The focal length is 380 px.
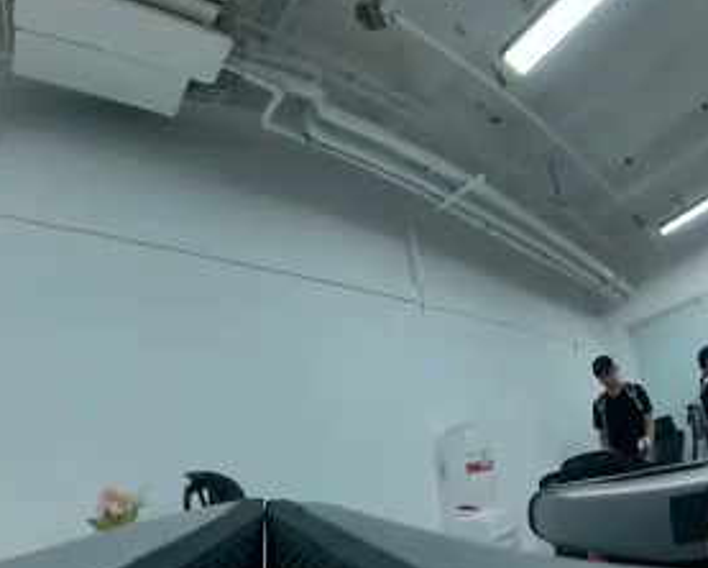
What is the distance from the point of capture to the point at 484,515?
1759mm

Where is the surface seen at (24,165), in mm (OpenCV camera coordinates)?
(-1481, -592, 1339)

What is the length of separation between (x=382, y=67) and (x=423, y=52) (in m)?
0.317

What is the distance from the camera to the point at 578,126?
10.987 feet

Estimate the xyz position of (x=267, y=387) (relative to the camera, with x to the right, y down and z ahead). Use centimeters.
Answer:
(-37.4, 46.0, 163.5)

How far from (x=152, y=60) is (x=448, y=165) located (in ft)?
5.752

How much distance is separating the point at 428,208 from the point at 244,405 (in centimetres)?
237.6

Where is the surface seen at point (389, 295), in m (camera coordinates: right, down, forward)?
(0.225, 0.071, 2.458)

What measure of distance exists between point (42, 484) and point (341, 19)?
116.63 inches

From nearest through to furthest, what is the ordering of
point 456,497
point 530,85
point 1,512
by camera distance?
point 1,512 → point 456,497 → point 530,85

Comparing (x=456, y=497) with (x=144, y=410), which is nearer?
(x=144, y=410)

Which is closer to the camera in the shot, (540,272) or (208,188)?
(208,188)

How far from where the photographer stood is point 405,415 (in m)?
2.079

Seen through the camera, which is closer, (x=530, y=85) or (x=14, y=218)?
(x=14, y=218)

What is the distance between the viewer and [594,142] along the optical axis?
352.0 cm

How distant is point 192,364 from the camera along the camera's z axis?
1462 mm

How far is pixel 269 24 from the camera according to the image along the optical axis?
6.412ft

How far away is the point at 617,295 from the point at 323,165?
409.2 cm

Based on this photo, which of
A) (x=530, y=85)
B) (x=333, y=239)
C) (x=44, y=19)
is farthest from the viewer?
(x=530, y=85)

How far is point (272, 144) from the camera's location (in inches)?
96.63

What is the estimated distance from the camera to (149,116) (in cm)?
193.5

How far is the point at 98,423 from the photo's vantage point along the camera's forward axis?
1123mm

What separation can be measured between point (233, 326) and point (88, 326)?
0.636 metres
